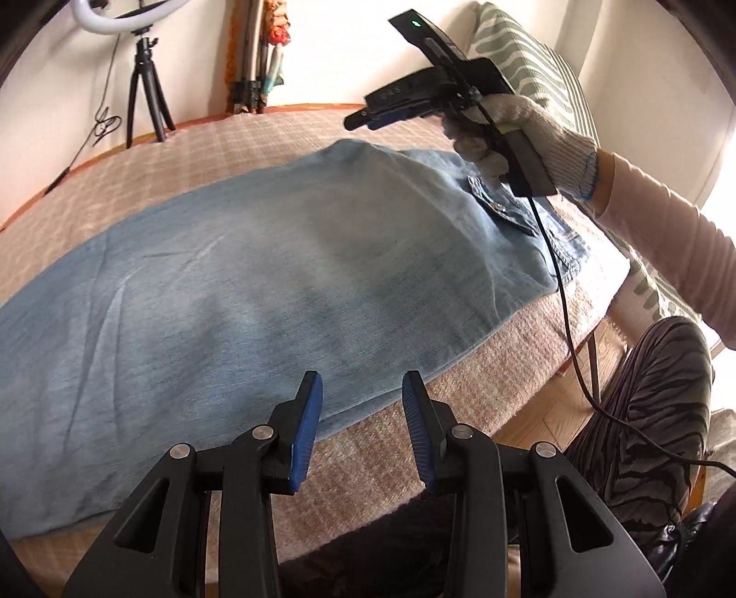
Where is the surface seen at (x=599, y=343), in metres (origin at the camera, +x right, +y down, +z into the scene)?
(0.890, 0.146, 0.778)

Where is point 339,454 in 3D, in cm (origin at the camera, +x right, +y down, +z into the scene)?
(-1.1, 7.2, 12.4)

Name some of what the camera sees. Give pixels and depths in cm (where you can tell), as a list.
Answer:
- wooden floor [552,405]: 66.1 cm
- green patterned pillow [528,60]
- beige plaid cover [258,137]: 33.3 cm

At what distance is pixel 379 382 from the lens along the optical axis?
0.490 feet

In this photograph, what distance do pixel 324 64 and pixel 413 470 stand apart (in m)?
0.682

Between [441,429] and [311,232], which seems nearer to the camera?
[441,429]

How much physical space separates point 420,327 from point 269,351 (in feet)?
0.298

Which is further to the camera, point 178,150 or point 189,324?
point 178,150

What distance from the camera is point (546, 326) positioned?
201 mm

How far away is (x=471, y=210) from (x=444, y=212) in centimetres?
4.0

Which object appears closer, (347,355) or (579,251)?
(347,355)

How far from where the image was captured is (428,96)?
6.90 inches

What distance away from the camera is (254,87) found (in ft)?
1.162

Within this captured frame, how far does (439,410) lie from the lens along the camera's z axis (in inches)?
3.47

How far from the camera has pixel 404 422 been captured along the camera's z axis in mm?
139

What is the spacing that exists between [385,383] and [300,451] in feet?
0.267

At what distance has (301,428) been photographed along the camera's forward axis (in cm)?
8.0

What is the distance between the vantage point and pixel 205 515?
0.053m
